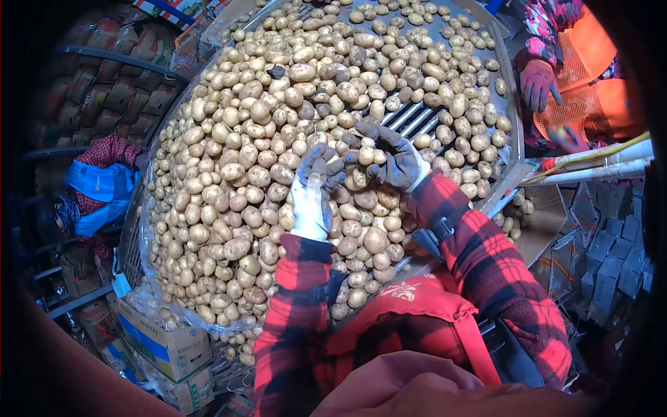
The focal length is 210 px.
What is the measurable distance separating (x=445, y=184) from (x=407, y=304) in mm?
223

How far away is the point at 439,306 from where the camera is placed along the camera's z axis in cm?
22.9

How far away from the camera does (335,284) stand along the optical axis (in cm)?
39.6

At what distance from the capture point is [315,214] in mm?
328

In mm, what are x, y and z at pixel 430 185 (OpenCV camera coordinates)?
(171, -52, 351)

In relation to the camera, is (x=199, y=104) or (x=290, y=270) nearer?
(x=290, y=270)

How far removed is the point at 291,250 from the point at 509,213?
2.509 feet

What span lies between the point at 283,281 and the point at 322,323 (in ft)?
0.375

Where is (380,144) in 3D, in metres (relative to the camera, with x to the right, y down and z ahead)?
(0.087, -0.131, 0.377)

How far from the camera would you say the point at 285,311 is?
1.057 ft

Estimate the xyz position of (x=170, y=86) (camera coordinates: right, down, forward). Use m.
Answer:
(-1.557, -1.222, 1.291)

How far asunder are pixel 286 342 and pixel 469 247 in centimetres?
34.9

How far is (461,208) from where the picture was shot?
333mm

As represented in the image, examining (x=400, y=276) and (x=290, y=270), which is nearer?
(x=290, y=270)

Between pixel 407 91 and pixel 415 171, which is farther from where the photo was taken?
pixel 407 91

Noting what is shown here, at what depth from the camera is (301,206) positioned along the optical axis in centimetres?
33.6

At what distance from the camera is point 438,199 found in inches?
13.51

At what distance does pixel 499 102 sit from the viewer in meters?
0.431

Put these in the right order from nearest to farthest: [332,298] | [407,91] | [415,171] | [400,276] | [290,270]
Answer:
1. [290,270]
2. [415,171]
3. [332,298]
4. [407,91]
5. [400,276]

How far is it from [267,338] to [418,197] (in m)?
0.377

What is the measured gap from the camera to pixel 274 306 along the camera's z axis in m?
0.342

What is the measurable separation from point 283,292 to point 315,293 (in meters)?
0.057

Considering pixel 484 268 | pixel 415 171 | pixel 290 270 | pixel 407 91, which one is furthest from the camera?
pixel 407 91
